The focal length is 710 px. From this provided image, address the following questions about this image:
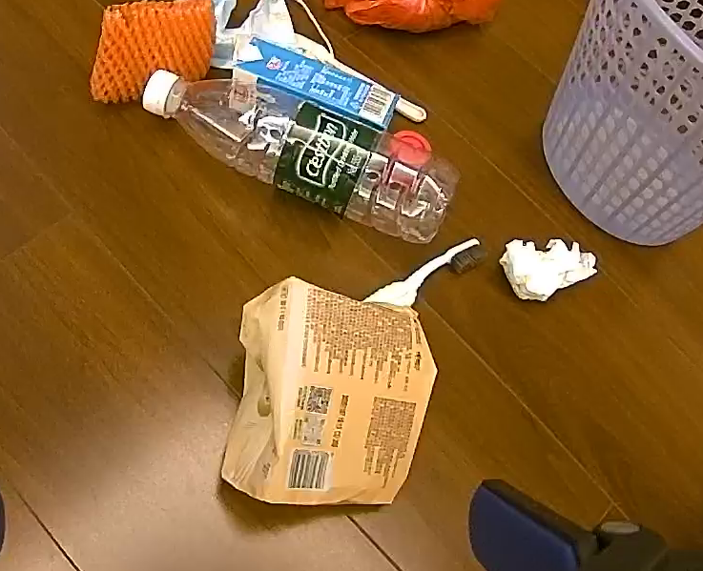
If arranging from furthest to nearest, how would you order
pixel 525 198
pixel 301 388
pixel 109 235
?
pixel 525 198
pixel 109 235
pixel 301 388

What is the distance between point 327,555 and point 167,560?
0.302 ft

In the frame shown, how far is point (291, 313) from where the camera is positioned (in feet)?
1.198

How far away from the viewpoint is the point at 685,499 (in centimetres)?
45.7

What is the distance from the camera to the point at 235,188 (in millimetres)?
486

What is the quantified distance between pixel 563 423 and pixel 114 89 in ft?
1.298

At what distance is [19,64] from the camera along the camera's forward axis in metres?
0.494

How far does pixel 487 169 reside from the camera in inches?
21.67

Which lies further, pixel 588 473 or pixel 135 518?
pixel 588 473

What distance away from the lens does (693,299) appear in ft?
1.782

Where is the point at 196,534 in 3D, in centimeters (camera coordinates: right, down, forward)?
(-8.4, 14.1, 37.1)

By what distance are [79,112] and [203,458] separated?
0.909 feet

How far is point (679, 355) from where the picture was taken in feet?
1.683

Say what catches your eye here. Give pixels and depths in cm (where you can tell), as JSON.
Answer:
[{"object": "blue carton", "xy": [319, 83], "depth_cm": 49.0}, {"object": "orange foam net", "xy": [152, 43]}, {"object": "toothbrush", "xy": [433, 272], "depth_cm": 49.3}, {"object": "tan paper bag", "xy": [333, 398], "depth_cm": 36.8}, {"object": "lilac mesh bin", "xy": [700, 79]}, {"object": "crumpled white tissue", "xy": [547, 269], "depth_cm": 48.5}]

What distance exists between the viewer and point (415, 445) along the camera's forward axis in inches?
16.87

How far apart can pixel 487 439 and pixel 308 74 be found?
0.926 feet

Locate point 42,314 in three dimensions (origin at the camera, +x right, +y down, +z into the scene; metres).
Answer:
(-0.192, 0.018, 0.408)

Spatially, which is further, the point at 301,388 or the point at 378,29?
the point at 378,29
